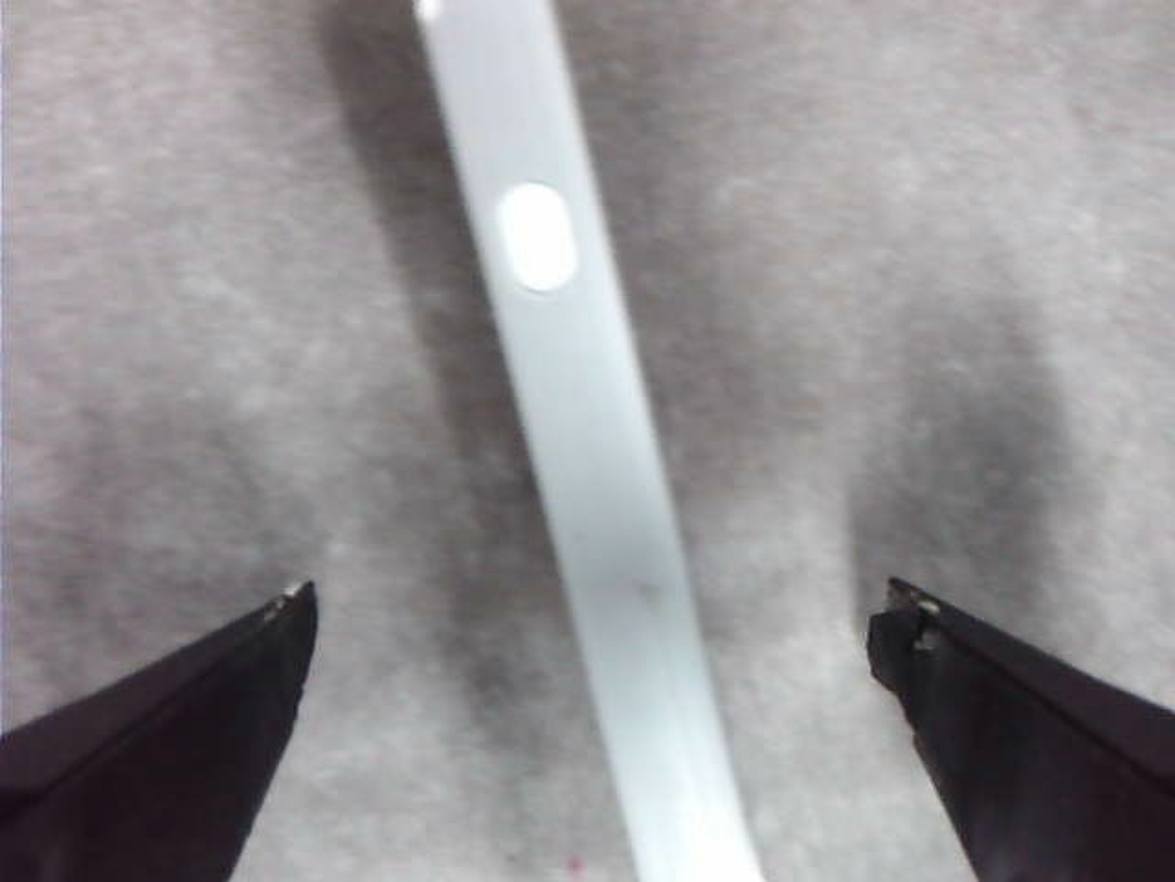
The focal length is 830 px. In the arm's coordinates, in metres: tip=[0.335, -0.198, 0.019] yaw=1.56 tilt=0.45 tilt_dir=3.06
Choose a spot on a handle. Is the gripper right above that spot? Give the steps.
Handle: at (584, 423)
Where the gripper would land: (600, 610)
Gap right in the picture ≈ -0.002 m
Gap up in the picture ≈ 0.029 m
Picture right, in the arm's axes = (cos(yaw), sin(yaw)) = (cos(1.56), sin(1.56)) = (0.011, 1.000)
Picture up, in the arm's axes = (-sin(yaw), cos(yaw)) = (-1.000, 0.011)
Move = gap right · picture right + gap up · picture up = -0.002 · (0.011, 1.000) + 0.029 · (-1.000, 0.011) = (-0.029, -0.002) m
Target = tip + move = (0.335, -0.198) + (-0.029, -0.002) = (0.306, -0.200) m
Length of the move = √((-0.029)² + (-0.002)²) = 0.029 m
Lined up (within 0.02 m)? 0.029 ≥ 0.02, so no
